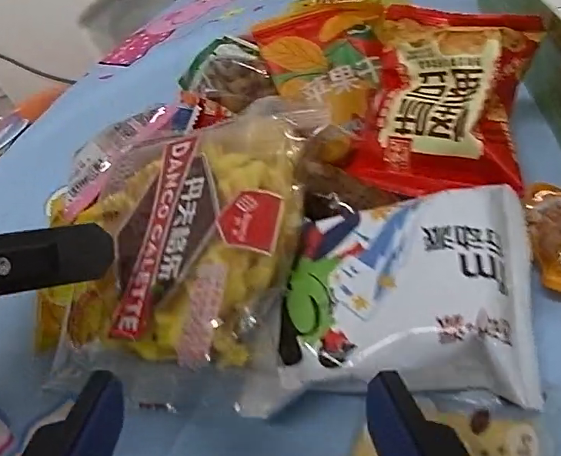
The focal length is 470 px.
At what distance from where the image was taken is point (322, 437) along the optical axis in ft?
0.497

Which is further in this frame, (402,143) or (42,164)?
(42,164)

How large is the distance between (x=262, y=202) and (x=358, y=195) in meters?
0.059

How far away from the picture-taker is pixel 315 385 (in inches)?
5.64

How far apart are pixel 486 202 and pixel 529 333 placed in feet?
0.148

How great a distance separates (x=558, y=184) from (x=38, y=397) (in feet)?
0.891

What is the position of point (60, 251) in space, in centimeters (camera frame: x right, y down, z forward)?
(-7.0, 0.7, 13.9)

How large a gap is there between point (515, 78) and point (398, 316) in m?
0.136

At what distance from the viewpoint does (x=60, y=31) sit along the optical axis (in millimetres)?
691

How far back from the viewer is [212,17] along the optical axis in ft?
1.719

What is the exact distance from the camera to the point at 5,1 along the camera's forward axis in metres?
0.667

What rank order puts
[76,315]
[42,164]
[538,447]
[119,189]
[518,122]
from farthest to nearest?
[42,164] > [518,122] > [119,189] > [76,315] > [538,447]

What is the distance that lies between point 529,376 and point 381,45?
6.99 inches

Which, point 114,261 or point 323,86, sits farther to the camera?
point 323,86

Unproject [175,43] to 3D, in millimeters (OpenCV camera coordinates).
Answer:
(-115, -210, 499)

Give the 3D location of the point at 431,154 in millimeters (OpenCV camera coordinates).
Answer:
(65, -32, 195)

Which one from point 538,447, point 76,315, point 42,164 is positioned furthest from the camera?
point 42,164

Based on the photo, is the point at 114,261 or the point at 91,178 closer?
the point at 114,261

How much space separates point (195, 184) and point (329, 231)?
5.0cm

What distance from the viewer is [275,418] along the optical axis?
0.163 m

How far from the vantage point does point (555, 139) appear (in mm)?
210

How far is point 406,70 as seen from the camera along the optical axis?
0.216 metres

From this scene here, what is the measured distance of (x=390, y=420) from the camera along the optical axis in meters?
0.090
